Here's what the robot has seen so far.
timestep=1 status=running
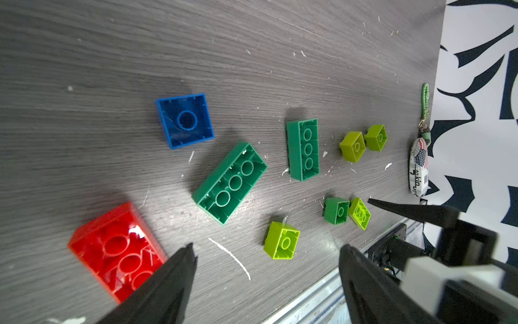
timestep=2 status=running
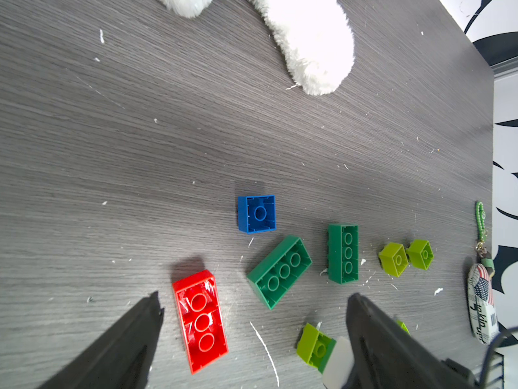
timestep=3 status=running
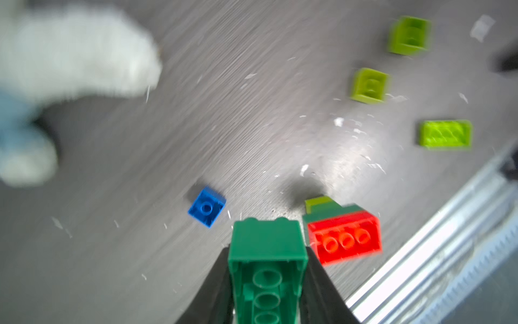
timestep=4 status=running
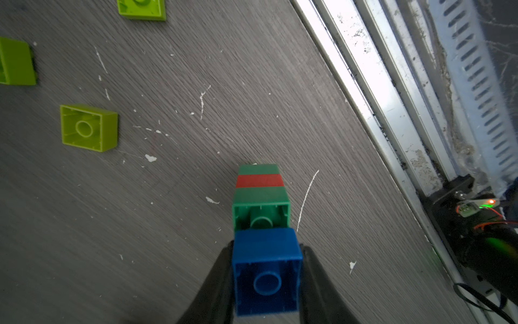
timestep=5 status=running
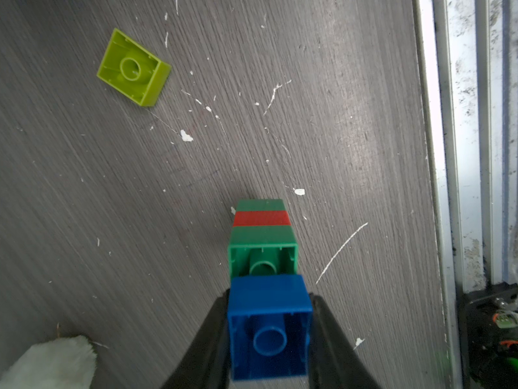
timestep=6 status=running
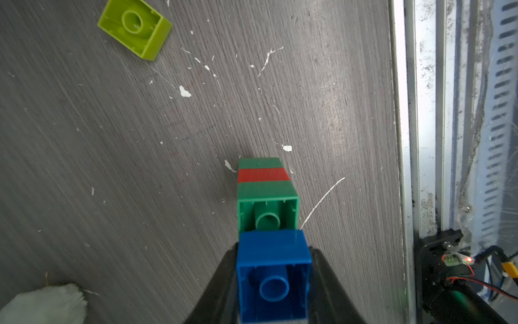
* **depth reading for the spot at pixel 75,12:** 0.150 m
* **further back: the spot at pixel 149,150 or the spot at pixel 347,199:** the spot at pixel 347,199
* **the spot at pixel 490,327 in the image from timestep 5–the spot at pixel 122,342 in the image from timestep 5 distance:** 0.393 m
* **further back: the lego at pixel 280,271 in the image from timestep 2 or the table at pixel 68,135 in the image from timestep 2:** the lego
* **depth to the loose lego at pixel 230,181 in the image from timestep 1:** 0.160 m
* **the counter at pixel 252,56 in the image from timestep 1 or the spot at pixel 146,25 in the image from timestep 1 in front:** the spot at pixel 146,25 in the image from timestep 1
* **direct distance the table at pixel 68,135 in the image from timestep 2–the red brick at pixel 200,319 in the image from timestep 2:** 0.165 m
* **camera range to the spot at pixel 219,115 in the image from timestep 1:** 0.162 m
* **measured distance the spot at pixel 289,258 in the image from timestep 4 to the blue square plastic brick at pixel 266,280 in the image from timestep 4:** 0.018 m
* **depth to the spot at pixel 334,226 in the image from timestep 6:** 0.229 m
